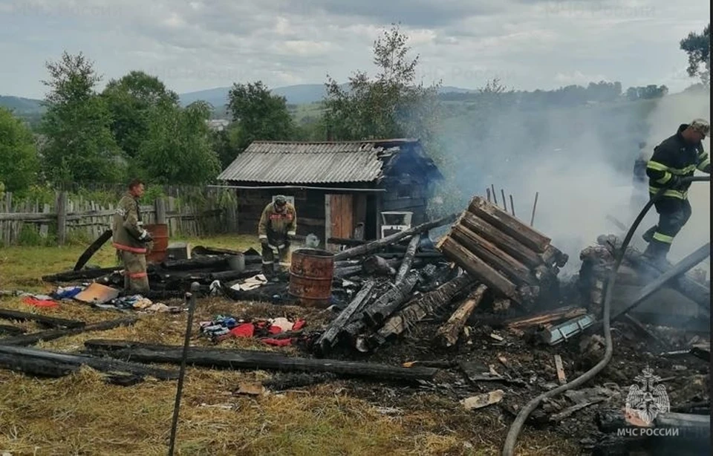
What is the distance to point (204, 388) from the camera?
5.80 metres

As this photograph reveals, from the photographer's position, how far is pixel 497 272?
25.2 ft

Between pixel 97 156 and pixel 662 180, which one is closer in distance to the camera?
pixel 662 180

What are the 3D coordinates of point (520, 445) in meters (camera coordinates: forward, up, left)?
(4.66, -1.73, -1.30)

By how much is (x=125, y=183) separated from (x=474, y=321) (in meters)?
22.5

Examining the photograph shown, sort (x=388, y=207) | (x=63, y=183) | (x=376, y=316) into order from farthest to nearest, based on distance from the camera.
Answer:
(x=63, y=183) > (x=388, y=207) > (x=376, y=316)

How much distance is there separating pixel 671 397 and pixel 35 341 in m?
6.99

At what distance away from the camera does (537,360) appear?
6.36 m

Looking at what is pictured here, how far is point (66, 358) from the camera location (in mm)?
6148

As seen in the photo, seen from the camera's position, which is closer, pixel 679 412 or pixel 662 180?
pixel 679 412

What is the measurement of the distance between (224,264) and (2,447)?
292 inches

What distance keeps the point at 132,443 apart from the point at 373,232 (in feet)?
50.3

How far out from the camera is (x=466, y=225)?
327 inches

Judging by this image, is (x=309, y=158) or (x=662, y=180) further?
(x=309, y=158)

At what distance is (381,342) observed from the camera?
6617 millimetres

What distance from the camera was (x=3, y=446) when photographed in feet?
14.8

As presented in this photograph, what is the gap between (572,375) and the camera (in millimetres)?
6098

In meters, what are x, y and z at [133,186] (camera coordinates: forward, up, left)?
(9.63, 0.68, 3.67)

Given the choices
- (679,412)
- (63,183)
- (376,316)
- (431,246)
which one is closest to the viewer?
(679,412)

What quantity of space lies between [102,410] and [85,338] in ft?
8.66

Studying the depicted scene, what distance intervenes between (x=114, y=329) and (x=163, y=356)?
1866mm

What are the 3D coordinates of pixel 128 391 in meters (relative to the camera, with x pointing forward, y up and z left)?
(5.62, -1.57, 2.19)

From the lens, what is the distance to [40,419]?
16.6 ft
